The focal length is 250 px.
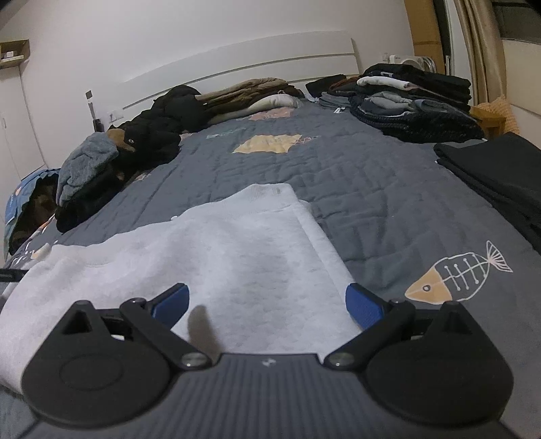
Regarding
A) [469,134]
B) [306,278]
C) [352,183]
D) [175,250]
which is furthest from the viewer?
[469,134]

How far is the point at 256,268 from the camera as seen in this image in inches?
6.77

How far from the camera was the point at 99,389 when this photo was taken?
0.120 feet

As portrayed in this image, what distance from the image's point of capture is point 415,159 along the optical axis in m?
0.44

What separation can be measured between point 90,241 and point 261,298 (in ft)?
1.54

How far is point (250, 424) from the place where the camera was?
0.119 ft

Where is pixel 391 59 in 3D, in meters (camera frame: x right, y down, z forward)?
(0.801, -1.073, 1.216)

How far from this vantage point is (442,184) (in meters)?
0.34

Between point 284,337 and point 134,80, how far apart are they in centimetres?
198.8

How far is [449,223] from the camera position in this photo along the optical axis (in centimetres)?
26.4

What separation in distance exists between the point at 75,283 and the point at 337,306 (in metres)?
0.27

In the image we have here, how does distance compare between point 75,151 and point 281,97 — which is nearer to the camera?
point 75,151

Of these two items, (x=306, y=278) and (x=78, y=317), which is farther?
(x=306, y=278)

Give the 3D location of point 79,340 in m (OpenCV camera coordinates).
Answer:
(-0.053, 0.033, 0.051)

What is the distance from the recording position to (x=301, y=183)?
453mm

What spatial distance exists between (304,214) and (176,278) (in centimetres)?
12.2

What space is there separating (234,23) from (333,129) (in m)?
1.28

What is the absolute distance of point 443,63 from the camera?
44.28 inches

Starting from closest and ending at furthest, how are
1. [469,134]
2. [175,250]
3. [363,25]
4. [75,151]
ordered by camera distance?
[175,250], [469,134], [75,151], [363,25]

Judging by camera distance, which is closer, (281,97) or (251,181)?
(251,181)

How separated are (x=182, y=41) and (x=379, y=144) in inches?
63.30

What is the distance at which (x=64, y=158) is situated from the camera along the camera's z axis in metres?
1.73

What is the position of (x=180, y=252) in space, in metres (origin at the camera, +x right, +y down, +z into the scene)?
(-0.073, 0.023, 0.201)
